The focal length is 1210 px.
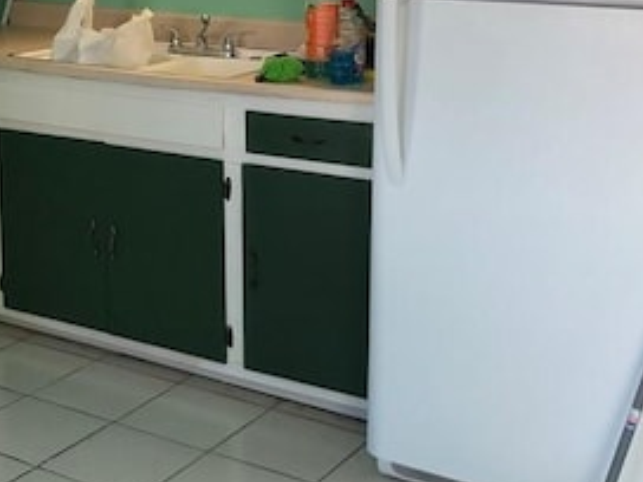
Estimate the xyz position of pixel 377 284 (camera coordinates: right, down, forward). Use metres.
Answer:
(0.12, 0.10, 2.81)

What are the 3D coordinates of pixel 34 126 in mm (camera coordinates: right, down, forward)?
(-845, -335, 3495)

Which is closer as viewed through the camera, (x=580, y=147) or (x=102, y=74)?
(x=580, y=147)

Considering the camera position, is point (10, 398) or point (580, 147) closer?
point (580, 147)

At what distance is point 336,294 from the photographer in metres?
3.12

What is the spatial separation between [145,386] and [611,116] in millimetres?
1594

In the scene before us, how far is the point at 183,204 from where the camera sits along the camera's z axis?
3288 millimetres

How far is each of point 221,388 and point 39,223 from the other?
0.74 m

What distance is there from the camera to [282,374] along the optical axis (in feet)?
10.8

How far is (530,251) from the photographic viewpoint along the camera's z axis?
2592 millimetres

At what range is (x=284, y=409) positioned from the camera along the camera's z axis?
10.9 ft

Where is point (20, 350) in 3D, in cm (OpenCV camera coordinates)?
(-91, 33, 365)

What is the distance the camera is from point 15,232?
3641mm

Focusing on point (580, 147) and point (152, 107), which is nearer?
point (580, 147)

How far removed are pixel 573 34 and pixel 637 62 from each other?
0.13 metres

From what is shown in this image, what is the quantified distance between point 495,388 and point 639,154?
0.62 metres

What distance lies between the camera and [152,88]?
3.24m

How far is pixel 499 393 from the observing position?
272cm

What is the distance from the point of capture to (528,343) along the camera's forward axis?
8.69ft

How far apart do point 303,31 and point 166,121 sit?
564mm

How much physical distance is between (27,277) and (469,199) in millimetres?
1599
